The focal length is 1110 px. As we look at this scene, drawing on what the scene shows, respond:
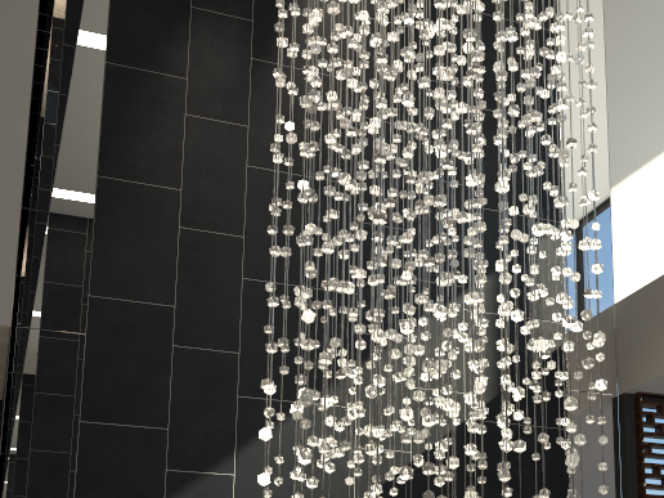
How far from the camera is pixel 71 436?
4707 mm

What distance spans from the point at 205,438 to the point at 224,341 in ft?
1.49

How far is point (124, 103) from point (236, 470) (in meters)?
1.74

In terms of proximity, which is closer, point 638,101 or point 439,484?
point 439,484

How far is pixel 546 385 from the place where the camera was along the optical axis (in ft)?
17.9

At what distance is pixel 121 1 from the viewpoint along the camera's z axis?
217 inches

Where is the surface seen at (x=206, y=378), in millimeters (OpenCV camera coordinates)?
(-553, 579, 4967)

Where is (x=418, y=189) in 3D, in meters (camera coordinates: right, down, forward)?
(0.33, -0.22, 4.32)

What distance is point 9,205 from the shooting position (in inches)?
197

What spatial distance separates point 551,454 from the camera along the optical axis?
534 centimetres

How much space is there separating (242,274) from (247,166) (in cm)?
54

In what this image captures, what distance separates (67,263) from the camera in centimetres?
498

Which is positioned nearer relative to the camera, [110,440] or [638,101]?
[110,440]

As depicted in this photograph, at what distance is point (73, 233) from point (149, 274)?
1.17 ft

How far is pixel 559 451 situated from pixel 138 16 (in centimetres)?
286

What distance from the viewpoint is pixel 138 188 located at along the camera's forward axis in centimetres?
521

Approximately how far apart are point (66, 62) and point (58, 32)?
0.47ft

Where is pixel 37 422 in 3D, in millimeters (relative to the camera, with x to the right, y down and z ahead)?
(-1213, 727, 4690)

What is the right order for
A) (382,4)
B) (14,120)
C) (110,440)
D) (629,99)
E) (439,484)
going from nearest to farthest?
(439,484) < (382,4) < (110,440) < (14,120) < (629,99)

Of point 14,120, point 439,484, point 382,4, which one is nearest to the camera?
point 439,484

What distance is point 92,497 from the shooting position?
183 inches

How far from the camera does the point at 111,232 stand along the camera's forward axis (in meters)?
5.09

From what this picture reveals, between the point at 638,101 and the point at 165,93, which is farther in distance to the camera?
the point at 638,101
